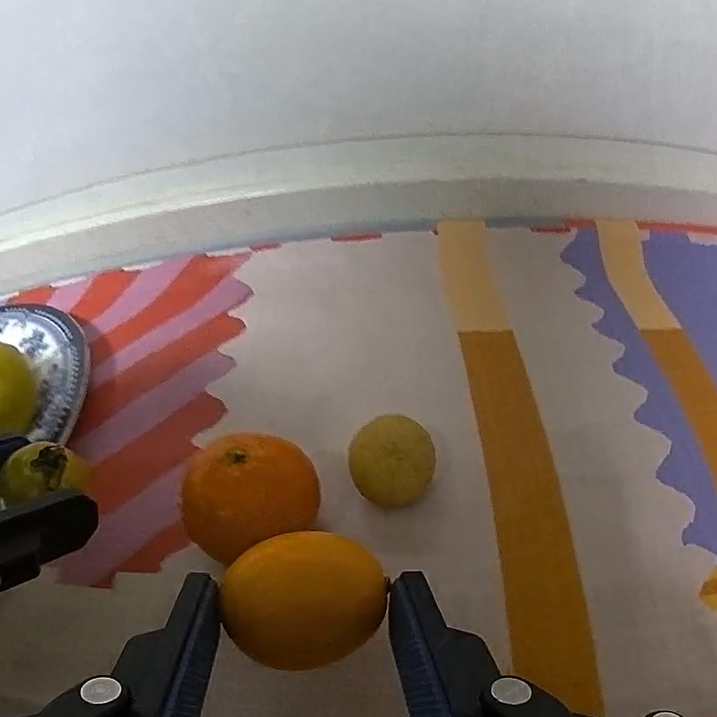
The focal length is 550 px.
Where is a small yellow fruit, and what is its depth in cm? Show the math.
Location: (392, 450)
Edge pixels: (391, 415), (391, 507)
Size in pixels = 507 - 415 = 92 px
True size ≈ 2.9 cm
Distance = focal length · true size / size in pixels = 550 · 2.9 / 92 = 17.3 cm
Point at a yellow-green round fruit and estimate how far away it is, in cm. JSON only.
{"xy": [40, 466], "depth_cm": 14.0}
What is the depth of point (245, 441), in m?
0.157
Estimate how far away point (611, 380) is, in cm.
19.5
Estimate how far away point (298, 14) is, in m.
0.201
